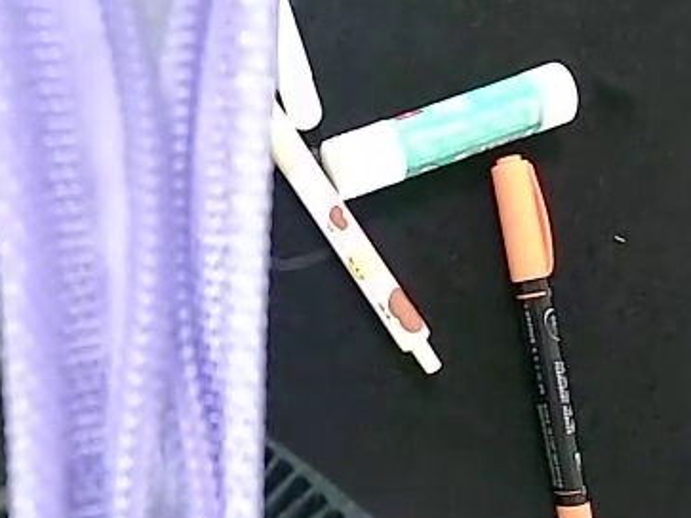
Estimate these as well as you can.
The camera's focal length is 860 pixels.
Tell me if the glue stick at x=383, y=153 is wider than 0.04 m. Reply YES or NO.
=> NO
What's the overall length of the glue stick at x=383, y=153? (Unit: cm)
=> 8.2 cm, roughly.
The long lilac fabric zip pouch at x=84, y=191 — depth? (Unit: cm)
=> Depth: 8.8 cm.
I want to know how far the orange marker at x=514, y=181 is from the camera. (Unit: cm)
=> Maybe 27.4 cm.
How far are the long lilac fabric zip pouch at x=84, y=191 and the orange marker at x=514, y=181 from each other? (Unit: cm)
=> I get 21.7 cm.
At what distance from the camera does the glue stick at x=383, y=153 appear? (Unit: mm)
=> Looks like 265 mm.
